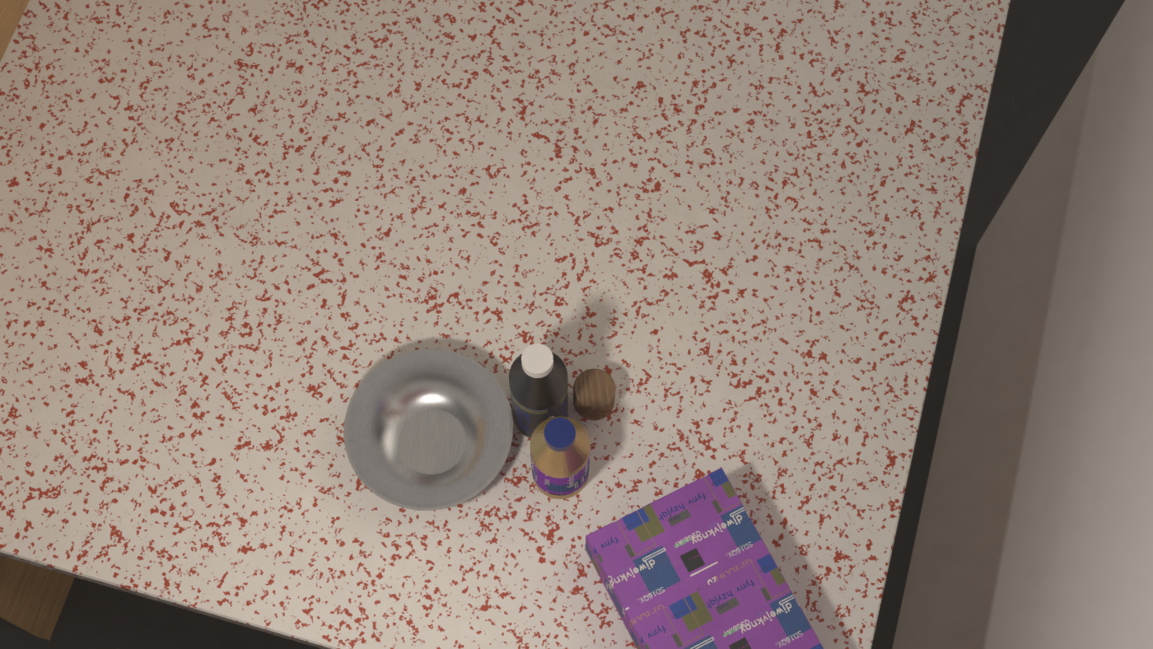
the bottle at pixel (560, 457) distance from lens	1.50 m
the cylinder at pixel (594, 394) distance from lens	1.60 m
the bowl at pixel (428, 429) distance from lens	1.63 m
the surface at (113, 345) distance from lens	1.66 m
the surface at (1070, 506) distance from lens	1.54 m
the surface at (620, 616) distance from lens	1.56 m
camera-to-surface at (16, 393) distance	1.64 m
